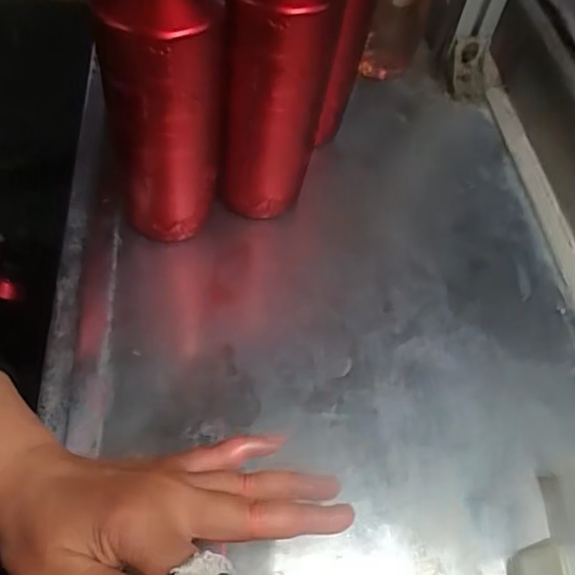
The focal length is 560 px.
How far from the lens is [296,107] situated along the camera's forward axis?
17.01 inches

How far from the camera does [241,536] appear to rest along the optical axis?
248 mm

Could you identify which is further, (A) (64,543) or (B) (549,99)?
(B) (549,99)

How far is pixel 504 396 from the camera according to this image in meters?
0.442

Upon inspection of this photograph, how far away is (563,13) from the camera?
31.06 inches

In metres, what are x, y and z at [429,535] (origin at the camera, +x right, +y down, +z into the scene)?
(0.092, 0.162, 0.363)

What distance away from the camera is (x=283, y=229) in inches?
20.20

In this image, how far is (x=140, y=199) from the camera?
448mm

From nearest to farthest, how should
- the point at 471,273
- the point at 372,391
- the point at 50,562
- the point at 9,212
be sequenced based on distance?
the point at 50,562 → the point at 372,391 → the point at 471,273 → the point at 9,212

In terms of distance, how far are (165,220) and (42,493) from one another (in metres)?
0.263

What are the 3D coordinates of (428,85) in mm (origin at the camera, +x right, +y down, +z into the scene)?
(154, -223, 689)

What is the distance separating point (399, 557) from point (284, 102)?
1.051 ft

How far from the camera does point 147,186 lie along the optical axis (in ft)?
1.417

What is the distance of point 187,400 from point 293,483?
0.139 m

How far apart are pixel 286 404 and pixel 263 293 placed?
101 millimetres

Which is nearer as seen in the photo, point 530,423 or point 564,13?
point 530,423

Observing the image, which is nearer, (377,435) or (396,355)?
(377,435)

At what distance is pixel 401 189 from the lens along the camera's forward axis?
56.6 cm

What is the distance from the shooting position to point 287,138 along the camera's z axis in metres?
0.453

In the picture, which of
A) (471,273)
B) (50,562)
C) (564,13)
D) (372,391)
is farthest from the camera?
(564,13)

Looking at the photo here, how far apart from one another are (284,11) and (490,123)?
35.5 centimetres

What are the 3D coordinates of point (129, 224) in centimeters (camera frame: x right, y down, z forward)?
(-13.8, -5.4, 48.3)

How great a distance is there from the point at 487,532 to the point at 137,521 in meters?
0.252
